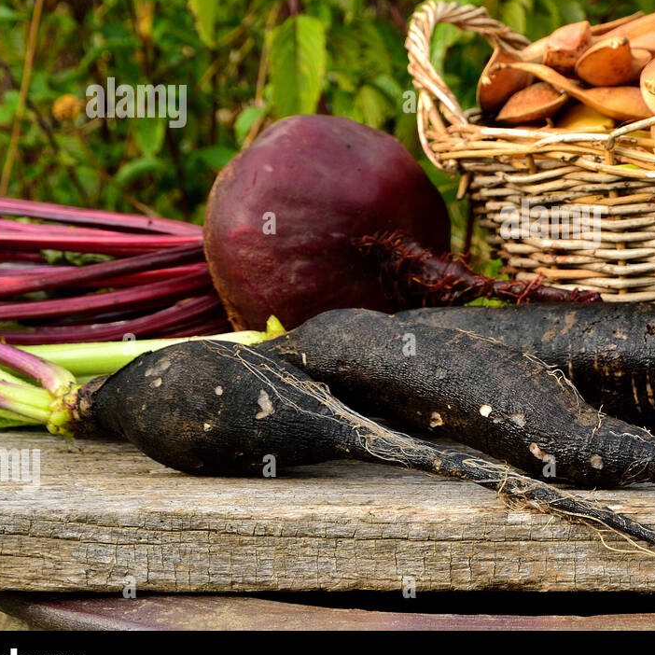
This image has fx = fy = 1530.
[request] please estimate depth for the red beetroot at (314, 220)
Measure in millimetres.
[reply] 697 millimetres
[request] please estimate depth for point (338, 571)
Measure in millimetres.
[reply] 576 millimetres
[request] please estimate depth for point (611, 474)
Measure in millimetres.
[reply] 590 millimetres
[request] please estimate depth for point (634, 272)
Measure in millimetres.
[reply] 657 millimetres
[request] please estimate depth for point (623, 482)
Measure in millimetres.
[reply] 593 millimetres
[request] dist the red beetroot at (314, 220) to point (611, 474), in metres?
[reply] 0.197 metres
